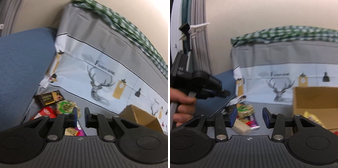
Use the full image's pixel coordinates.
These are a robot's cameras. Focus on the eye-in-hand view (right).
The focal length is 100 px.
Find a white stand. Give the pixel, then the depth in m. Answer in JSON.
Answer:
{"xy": [198, 26], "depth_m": 0.575}

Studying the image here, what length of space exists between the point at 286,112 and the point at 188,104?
0.398 meters

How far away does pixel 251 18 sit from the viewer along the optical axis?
757mm

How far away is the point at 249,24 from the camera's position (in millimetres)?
782

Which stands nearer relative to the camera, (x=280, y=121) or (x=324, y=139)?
(x=324, y=139)

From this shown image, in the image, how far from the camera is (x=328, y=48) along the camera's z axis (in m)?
0.493

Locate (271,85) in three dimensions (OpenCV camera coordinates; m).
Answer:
(0.114, 0.007, 0.639)

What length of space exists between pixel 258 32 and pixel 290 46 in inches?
10.01

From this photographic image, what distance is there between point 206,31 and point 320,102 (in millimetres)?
1209

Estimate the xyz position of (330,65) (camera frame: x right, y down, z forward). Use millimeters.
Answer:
(516, -129, 492)

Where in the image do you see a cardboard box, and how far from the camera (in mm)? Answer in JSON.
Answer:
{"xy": [321, 98], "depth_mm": 338}

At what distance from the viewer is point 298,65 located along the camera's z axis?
575 mm

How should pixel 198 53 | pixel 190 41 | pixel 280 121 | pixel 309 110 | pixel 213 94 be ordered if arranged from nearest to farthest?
pixel 280 121, pixel 213 94, pixel 309 110, pixel 190 41, pixel 198 53

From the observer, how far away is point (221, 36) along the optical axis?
0.893 meters

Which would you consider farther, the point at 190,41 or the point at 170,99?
the point at 190,41

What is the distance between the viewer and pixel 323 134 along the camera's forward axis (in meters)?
0.049

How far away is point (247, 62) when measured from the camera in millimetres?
690

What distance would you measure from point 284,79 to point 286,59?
0.134 m

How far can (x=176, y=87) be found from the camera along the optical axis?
0.161 meters
